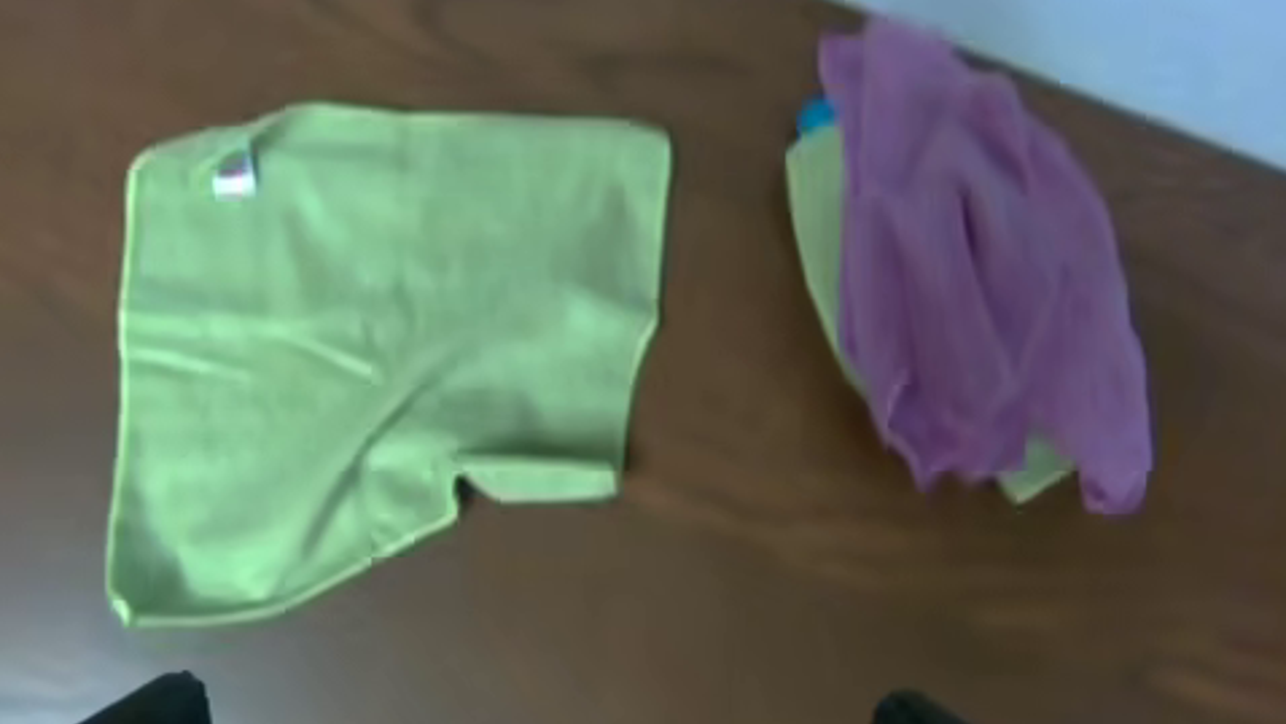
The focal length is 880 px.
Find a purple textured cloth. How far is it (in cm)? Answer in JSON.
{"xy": [983, 321], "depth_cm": 41.8}
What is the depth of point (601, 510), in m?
0.476
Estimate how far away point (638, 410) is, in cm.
48.9
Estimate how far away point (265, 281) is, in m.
0.475
